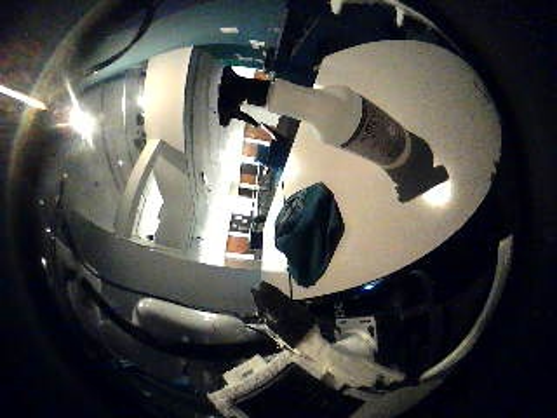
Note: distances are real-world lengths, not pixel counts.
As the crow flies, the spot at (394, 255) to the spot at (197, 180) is four hundred nine centimetres.
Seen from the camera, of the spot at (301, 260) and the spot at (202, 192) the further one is the spot at (202, 192).
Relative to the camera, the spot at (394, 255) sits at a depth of fifteen centimetres.
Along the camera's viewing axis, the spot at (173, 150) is two hundred sixty-five centimetres out.
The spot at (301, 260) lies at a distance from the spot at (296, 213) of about fourteen centimetres.
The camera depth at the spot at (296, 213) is forty centimetres.
